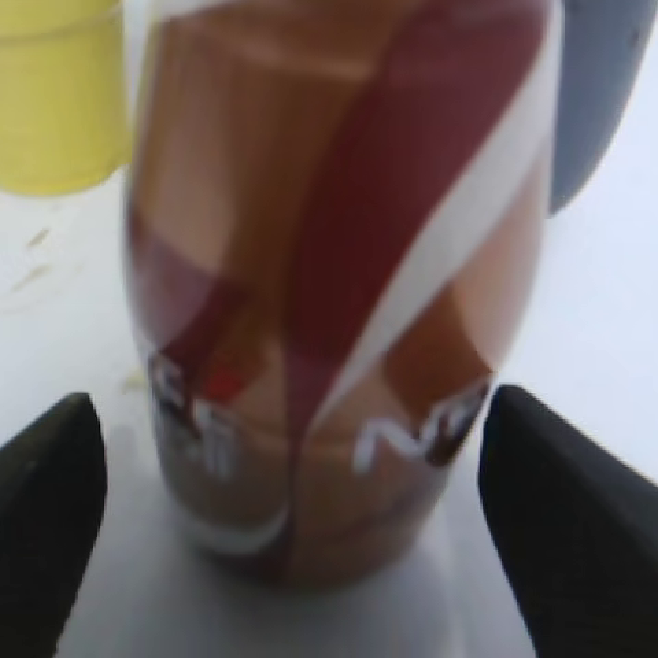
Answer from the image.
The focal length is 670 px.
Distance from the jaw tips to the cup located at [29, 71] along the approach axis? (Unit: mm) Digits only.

76

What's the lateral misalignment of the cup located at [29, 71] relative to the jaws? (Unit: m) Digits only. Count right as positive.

-0.064

